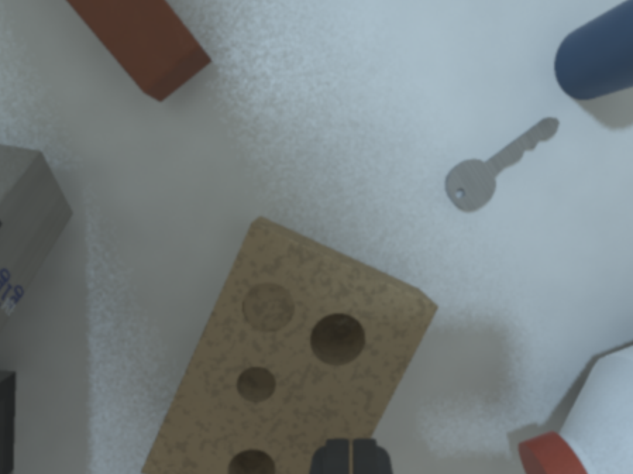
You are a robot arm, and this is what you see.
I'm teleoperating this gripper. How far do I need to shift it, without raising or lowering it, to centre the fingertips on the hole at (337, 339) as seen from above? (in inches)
1.4

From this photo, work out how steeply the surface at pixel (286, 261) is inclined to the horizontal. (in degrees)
0

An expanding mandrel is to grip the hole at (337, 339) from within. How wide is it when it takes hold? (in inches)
0.8

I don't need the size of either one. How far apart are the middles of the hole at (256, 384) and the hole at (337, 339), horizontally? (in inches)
1.3

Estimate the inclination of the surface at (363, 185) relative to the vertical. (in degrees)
90

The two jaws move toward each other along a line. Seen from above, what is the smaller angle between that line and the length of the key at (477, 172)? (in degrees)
36

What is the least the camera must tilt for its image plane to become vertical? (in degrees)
83

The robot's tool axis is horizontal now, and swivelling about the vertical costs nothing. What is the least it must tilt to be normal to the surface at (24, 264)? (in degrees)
0

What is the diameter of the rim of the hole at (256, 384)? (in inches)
0.5

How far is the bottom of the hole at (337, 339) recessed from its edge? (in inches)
0.9

